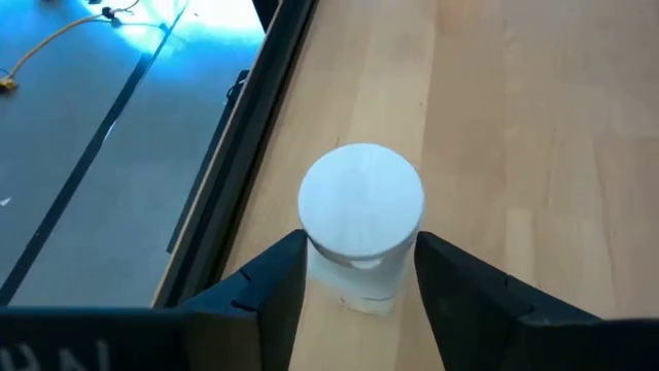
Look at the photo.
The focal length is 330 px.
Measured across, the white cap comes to 36 millimetres.
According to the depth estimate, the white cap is 98 millimetres from the camera.
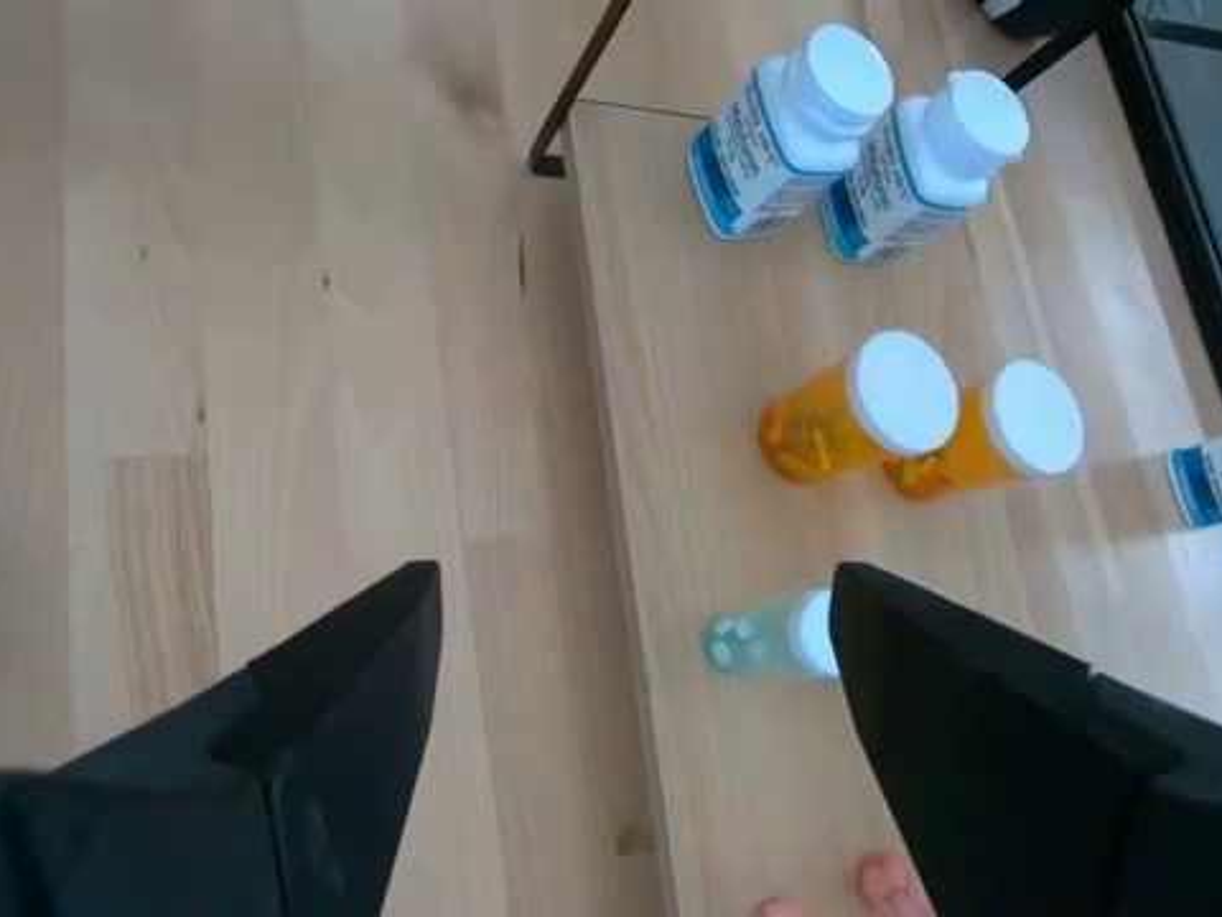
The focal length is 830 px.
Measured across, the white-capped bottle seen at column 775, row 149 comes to 51 millimetres.
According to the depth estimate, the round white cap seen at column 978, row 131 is 317 millimetres from the camera.
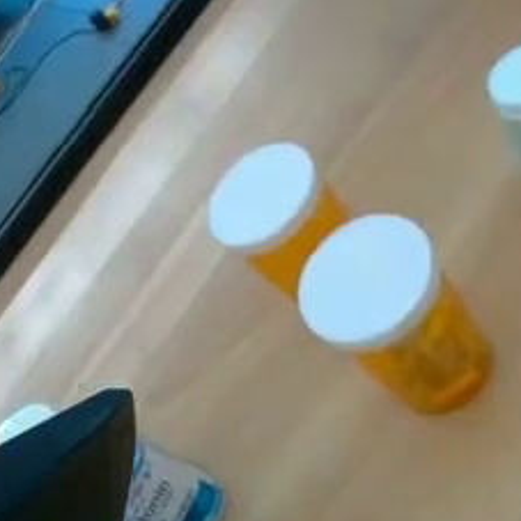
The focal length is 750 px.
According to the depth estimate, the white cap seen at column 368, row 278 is 221 millimetres from the camera.
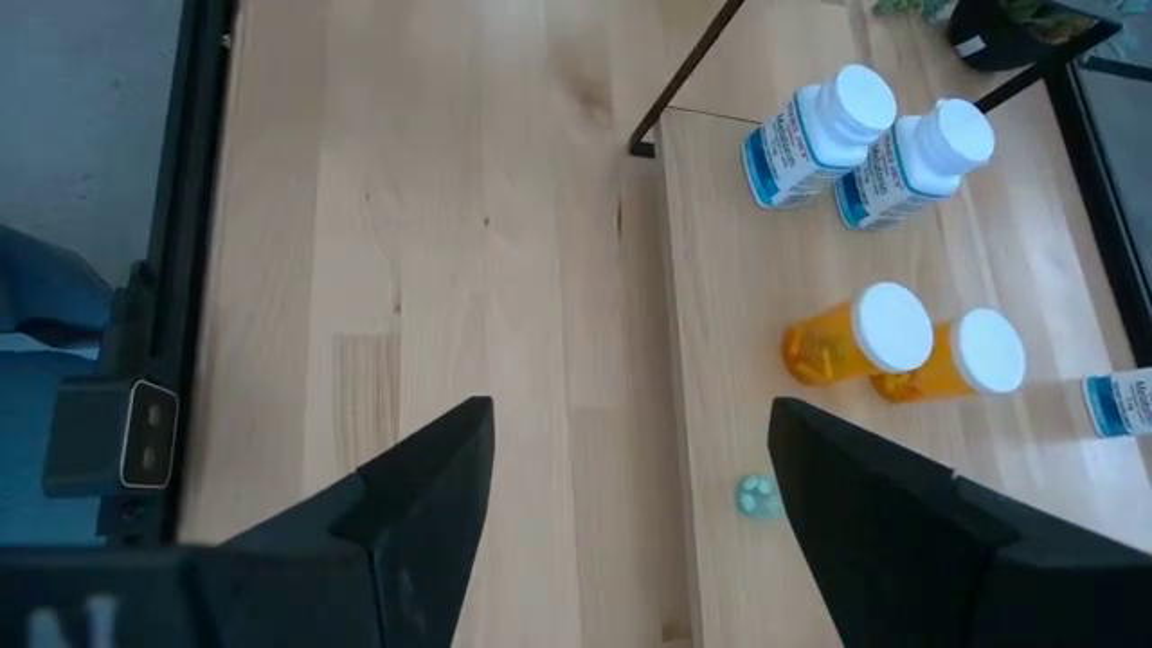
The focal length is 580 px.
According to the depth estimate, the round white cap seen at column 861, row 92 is 298 millimetres from the camera.
